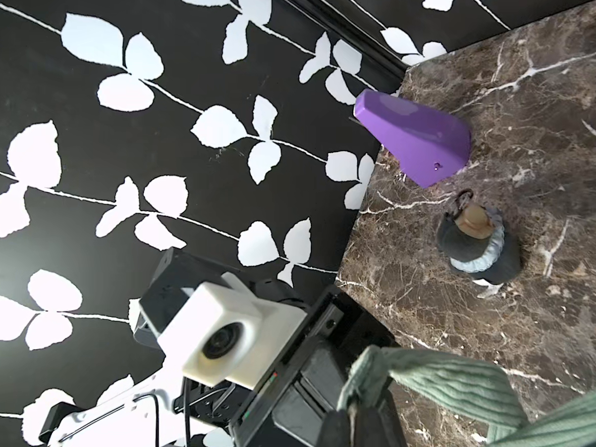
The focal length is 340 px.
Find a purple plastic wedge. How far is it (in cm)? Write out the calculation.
Pixel: (424, 136)
Opposite edges: (387, 94), (455, 172)
Span in pixels = √((455 − 387)² + (172 − 94)²) = 103 px
Physical span ≈ 17.0 cm
Distance = focal length × physical span ÷ span in pixels = 340 × 17.0 ÷ 103 = 56.1 cm
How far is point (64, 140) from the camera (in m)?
0.594
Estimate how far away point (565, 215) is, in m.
0.415
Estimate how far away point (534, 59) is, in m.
0.519
